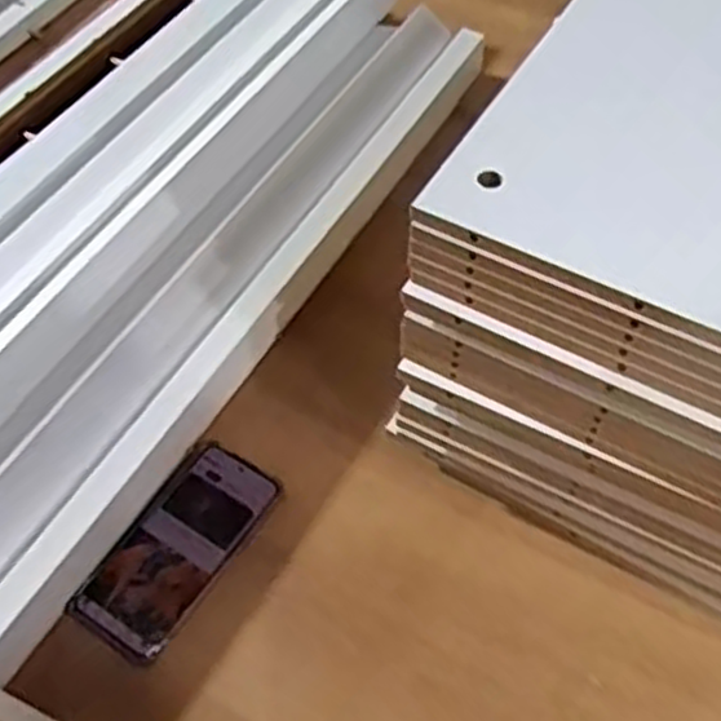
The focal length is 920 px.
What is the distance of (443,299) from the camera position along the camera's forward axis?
558 millimetres

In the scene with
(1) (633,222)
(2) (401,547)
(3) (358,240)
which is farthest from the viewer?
(3) (358,240)

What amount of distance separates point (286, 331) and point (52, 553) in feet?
0.95

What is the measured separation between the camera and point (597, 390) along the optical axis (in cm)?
53.9

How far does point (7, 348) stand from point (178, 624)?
9.77 inches

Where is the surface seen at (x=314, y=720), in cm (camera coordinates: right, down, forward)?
(-3.1, 24.6, 63.9)

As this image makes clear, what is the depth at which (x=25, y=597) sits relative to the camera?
615 millimetres

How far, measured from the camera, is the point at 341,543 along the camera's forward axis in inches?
27.56

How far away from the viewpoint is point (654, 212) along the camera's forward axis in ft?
2.07

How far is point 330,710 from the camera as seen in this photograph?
642 millimetres

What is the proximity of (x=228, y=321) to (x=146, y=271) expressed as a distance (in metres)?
0.11

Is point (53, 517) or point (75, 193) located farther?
point (75, 193)

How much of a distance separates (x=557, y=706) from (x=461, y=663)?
0.229ft

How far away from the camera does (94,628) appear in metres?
0.67

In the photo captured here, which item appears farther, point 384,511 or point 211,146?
point 211,146

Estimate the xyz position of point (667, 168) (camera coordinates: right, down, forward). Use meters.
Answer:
(0.213, -0.133, 0.637)

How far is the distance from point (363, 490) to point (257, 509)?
83 mm

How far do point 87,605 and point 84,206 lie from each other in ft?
1.13

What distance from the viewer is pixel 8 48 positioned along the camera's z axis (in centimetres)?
104.4

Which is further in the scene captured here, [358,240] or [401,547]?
[358,240]

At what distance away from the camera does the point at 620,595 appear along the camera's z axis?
67.7cm

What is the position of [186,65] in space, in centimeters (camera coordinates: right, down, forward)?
(-17.7, -30.1, 92.9)

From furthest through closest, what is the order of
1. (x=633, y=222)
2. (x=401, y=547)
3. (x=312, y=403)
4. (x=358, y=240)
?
1. (x=358, y=240)
2. (x=312, y=403)
3. (x=401, y=547)
4. (x=633, y=222)
